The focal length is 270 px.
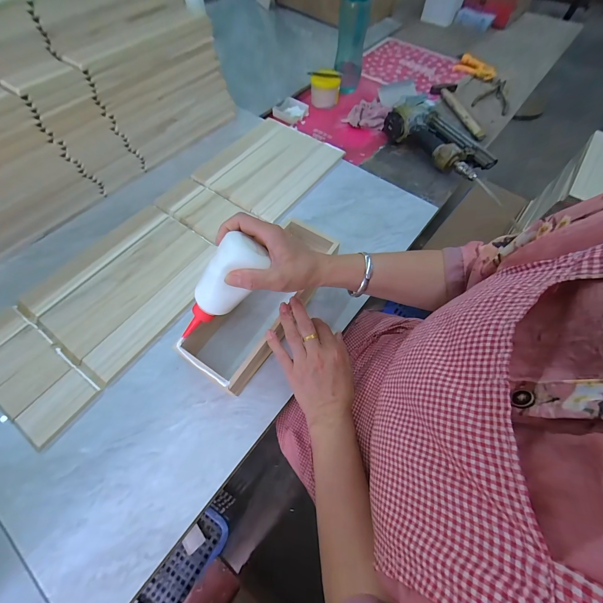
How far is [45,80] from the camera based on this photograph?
41.1 centimetres

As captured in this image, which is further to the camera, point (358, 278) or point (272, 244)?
point (358, 278)

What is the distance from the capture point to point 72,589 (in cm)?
29.3

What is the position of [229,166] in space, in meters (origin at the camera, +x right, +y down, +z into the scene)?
(-0.160, -0.298, 0.603)

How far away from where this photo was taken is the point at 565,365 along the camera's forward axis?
165 millimetres

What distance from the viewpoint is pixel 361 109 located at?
0.705 m

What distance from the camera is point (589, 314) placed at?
0.539ft

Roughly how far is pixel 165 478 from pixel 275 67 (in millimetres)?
1006

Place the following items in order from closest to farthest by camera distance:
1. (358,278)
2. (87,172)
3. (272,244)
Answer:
(272,244) → (358,278) → (87,172)

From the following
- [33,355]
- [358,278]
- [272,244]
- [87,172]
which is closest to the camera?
[272,244]

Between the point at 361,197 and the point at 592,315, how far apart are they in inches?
18.90

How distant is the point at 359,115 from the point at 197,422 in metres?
0.780

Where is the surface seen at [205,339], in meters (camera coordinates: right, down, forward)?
(-0.145, 0.058, 0.411)

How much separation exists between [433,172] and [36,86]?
0.736 meters

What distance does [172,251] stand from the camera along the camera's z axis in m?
0.494

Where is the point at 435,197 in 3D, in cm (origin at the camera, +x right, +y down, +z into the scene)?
(29.2, -22.7, 59.6)

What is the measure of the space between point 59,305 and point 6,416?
16.7 centimetres

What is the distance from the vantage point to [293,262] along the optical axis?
1.050ft

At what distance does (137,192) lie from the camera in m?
0.573

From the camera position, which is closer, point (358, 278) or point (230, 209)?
point (358, 278)

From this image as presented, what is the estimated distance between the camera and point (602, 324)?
0.507 feet

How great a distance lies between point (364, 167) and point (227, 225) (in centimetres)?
45.2

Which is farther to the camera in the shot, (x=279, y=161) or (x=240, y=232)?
(x=279, y=161)
